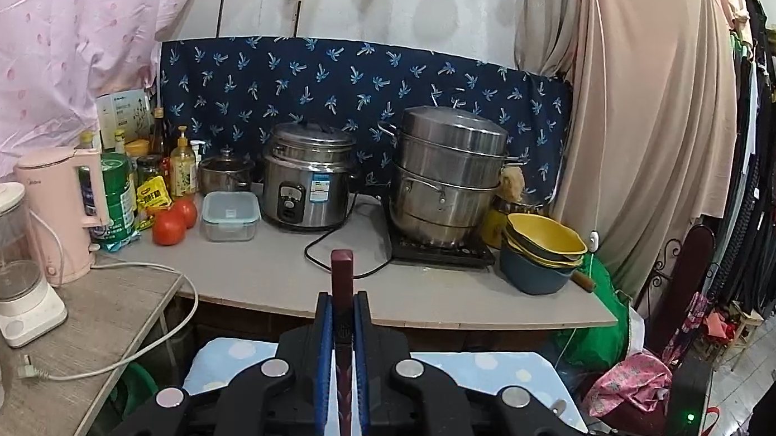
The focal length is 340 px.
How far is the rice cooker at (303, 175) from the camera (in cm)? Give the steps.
True span ~ 23.1 cm
Opposite edges: (264, 173), (351, 178)
Apparent span = sqrt((351 - 264)**2 + (178 - 173)**2) = 87 px
Distance from the camera = focal length * true span / apparent span = 340 * 23.1 / 87 = 90.3 cm
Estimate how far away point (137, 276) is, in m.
0.583
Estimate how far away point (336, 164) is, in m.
0.873
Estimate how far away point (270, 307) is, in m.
0.625
